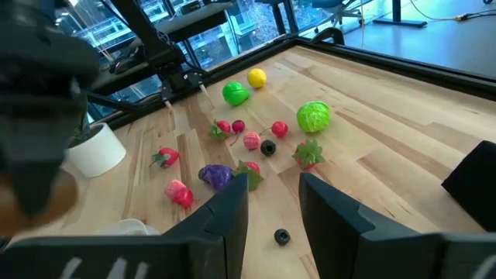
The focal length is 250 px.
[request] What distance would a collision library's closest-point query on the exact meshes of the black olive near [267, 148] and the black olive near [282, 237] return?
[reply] 13.2 centimeters.
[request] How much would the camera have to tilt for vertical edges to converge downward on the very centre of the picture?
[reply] 58°.
